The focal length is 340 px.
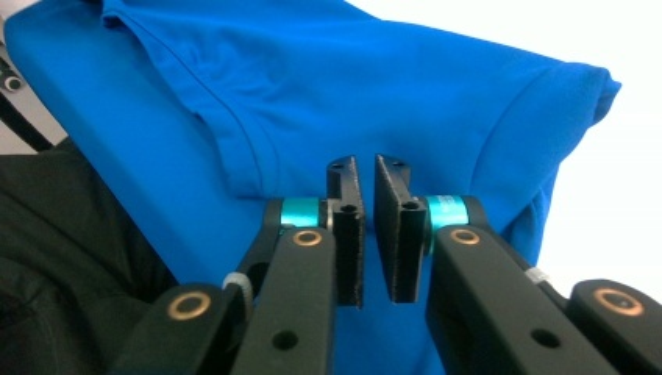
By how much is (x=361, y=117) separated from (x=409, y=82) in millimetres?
33

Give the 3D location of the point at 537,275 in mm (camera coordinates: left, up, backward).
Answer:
(-41, -18, -67)

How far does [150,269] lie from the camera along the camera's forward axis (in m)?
0.335

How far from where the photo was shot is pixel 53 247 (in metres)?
0.292

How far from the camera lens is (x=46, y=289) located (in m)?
0.261

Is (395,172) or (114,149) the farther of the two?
(114,149)

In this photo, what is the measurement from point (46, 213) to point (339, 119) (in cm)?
30.3

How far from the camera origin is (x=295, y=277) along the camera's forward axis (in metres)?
0.061

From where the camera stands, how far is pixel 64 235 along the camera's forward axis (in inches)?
12.04

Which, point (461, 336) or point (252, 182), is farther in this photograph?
point (252, 182)

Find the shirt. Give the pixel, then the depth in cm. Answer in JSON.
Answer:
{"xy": [375, 86], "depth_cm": 17.9}

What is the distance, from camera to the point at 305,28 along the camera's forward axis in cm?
20.4

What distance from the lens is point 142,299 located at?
0.325 metres

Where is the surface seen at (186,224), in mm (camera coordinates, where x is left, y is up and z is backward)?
(61, -16, -143)

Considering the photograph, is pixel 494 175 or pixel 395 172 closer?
pixel 395 172

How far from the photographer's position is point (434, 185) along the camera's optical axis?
6.26 inches

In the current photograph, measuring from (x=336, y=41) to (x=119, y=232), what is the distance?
0.281 m

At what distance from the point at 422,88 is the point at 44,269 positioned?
1.062 feet
